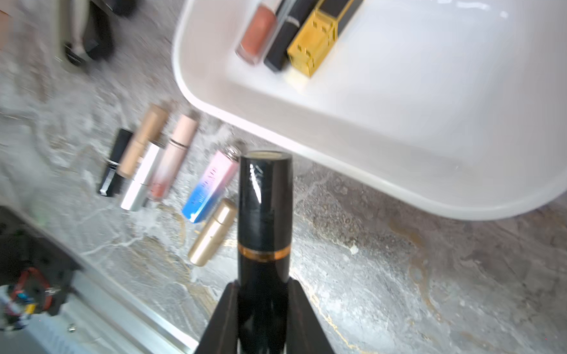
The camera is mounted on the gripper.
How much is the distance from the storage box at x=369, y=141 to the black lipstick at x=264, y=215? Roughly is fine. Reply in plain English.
Somewhere around 14 centimeters.
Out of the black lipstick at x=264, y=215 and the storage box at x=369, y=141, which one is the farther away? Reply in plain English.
That would be the storage box.
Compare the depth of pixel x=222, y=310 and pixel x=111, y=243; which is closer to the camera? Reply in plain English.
It's pixel x=222, y=310.
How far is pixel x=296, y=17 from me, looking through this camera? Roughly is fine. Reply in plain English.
It's 18 centimeters away.
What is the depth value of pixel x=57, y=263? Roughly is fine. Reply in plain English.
The camera is 24 centimeters from pixel x=57, y=263.
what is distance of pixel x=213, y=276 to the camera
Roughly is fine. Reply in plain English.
That's 21 centimeters.
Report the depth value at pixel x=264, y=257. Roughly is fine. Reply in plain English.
Close to 8 centimeters.
